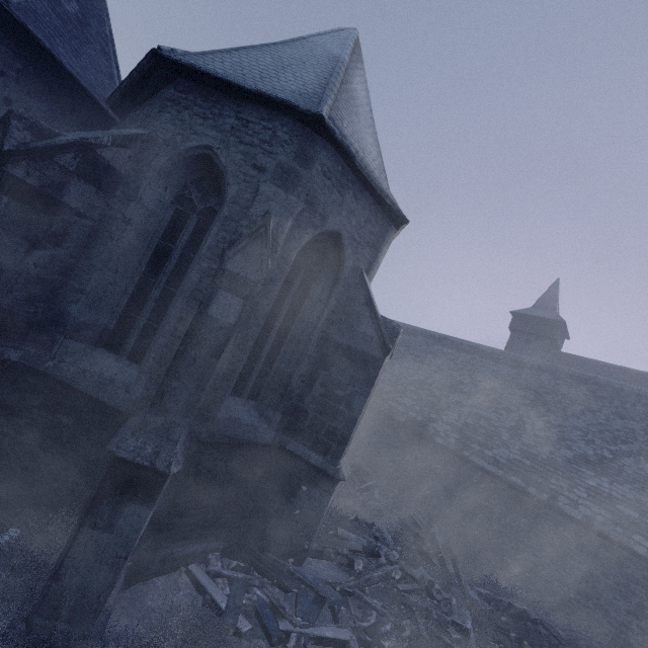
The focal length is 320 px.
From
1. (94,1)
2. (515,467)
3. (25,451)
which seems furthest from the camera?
(515,467)

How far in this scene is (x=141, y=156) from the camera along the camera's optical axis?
5188 millimetres

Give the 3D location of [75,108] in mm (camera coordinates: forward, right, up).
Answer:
(7375, -5658, 4897)

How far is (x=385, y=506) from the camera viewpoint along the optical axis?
1202 centimetres

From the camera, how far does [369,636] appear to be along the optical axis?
5.58m

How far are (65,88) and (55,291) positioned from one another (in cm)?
529

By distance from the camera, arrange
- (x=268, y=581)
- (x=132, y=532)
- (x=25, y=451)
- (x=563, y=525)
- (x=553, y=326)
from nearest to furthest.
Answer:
(x=132, y=532) < (x=25, y=451) < (x=268, y=581) < (x=563, y=525) < (x=553, y=326)

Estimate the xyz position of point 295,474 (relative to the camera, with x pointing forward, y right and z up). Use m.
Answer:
(6.20, -0.55, -2.88)

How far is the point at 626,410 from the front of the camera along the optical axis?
1440cm

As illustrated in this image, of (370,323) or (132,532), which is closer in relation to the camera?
(132,532)

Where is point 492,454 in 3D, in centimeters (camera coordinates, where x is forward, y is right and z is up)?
(1314, 684, -528)

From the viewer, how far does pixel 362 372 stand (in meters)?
6.39

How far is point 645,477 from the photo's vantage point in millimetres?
11398

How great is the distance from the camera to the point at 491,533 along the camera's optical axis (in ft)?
38.9

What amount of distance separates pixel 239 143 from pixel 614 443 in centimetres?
1674

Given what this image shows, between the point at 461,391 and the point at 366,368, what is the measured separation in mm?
12675

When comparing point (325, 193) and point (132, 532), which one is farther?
point (325, 193)

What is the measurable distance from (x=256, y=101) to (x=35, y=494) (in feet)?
21.5

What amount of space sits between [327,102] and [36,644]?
8147mm

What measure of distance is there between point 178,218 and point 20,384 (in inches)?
132

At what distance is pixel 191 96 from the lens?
5258 millimetres

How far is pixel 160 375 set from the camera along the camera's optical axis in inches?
185

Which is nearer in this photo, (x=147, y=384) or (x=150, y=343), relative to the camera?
(x=147, y=384)
